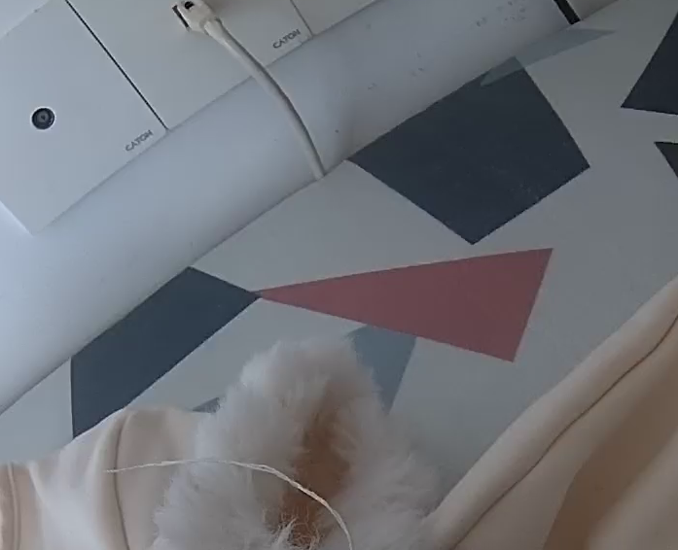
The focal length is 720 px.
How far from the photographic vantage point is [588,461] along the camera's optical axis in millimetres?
143

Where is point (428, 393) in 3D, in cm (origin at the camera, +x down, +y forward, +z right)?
(3.8, 23.4, 2.9)

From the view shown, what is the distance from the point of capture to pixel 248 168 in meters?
0.371

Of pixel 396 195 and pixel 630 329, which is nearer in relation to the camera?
pixel 630 329

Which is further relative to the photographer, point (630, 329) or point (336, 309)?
point (336, 309)

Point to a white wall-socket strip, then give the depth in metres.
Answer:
(285, 27), 0.346 metres

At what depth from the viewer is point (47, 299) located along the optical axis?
14.21 inches

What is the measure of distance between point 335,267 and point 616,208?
0.391 ft

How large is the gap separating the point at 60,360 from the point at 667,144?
12.51 inches

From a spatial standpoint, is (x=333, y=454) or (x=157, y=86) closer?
(x=333, y=454)

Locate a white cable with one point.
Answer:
(270, 97)

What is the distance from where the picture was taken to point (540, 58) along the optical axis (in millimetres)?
369

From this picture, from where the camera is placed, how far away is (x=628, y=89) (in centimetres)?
31.3

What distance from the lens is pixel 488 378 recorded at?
0.749 ft

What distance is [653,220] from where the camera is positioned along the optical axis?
9.71 inches

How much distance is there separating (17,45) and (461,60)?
8.88 inches

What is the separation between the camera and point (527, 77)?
0.360 meters

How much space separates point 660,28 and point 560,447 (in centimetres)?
29.5

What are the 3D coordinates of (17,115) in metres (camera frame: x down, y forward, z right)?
(-0.083, 0.319, -0.148)
